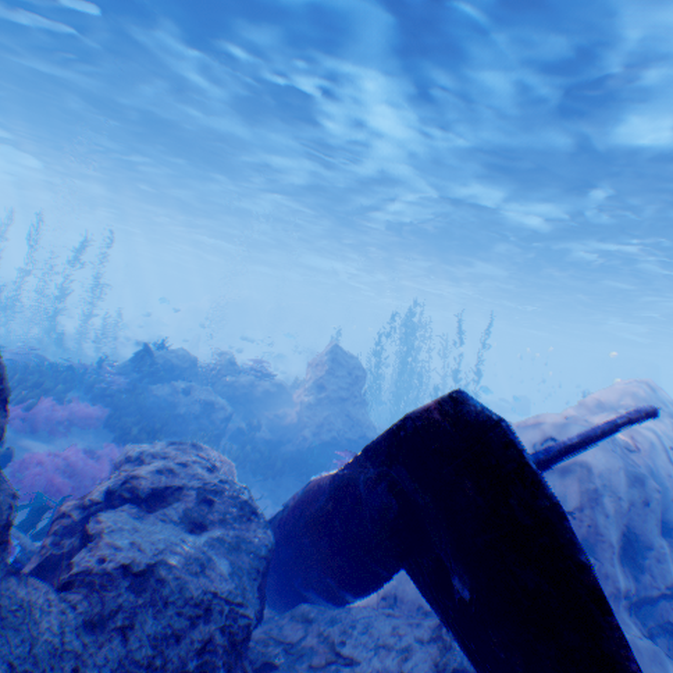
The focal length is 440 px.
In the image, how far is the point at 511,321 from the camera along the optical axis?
175 ft

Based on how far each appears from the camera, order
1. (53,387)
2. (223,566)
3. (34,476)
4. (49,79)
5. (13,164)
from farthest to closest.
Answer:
(13,164) → (49,79) → (53,387) → (34,476) → (223,566)

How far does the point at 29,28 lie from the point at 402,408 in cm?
2299

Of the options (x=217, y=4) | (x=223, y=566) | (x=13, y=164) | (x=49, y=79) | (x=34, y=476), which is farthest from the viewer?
(x=13, y=164)

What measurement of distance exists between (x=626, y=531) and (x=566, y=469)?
1.20 meters

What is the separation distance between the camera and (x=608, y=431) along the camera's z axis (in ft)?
11.2

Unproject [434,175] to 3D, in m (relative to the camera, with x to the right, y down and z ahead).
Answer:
(4.30, -6.99, 18.62)

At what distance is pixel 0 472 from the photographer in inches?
146

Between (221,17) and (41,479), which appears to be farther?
(221,17)

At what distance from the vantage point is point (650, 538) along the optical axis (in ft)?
22.6

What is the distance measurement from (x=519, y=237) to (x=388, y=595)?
2133 centimetres

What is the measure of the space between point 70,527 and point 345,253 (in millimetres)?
33934

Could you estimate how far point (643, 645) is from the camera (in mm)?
5658

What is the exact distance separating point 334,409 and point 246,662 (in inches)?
441

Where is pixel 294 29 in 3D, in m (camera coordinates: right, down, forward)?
(-1.11, -8.41, 11.90)

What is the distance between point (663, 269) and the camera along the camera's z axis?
23.0m

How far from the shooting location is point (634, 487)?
694 cm

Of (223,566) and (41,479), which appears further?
(41,479)

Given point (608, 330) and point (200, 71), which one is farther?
point (608, 330)

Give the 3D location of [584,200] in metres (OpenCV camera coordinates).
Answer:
(10.39, -5.69, 17.45)

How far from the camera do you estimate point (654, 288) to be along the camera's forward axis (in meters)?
26.8

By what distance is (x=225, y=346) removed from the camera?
48567 mm

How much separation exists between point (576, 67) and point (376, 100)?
20.0 feet
